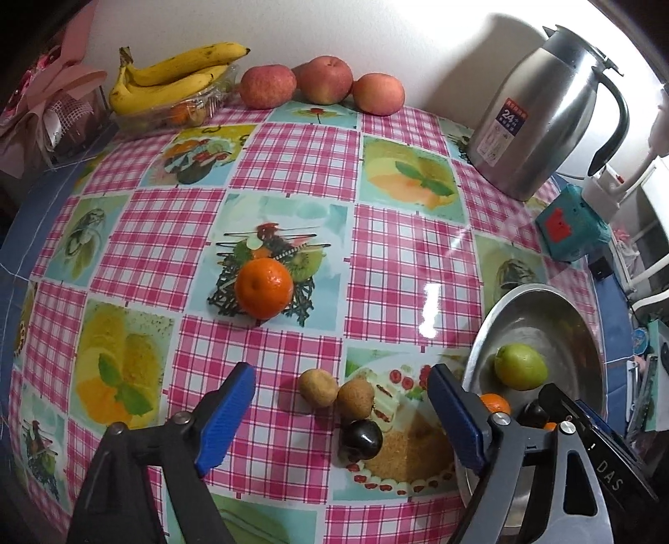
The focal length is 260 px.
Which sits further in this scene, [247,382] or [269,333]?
[269,333]

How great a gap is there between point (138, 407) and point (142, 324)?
0.066 m

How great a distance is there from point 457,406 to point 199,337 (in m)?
0.168

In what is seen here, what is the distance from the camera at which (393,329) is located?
0.186 meters

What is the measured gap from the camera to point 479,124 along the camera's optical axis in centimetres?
25.7

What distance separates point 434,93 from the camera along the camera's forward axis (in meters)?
0.295

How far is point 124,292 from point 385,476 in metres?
0.254

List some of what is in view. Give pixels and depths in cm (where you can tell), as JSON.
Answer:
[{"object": "orange", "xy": [264, 286], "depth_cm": 15.2}, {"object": "steel jug", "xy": [544, 116]}, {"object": "teal box", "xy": [570, 227]}, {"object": "dark plum", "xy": [363, 437], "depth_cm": 13.8}]

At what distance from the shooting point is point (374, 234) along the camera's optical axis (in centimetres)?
21.4

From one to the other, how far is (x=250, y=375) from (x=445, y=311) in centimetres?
15.9

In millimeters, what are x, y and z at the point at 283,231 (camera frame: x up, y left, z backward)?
(52, 46, -205)

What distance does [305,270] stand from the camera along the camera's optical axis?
194 mm

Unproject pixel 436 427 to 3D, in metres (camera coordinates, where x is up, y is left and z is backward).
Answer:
(-0.099, -0.073, -0.163)

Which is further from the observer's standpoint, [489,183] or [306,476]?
[489,183]

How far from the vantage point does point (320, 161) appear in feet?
0.780

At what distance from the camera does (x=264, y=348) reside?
170mm

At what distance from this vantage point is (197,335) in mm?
165

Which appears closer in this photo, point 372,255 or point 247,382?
point 247,382
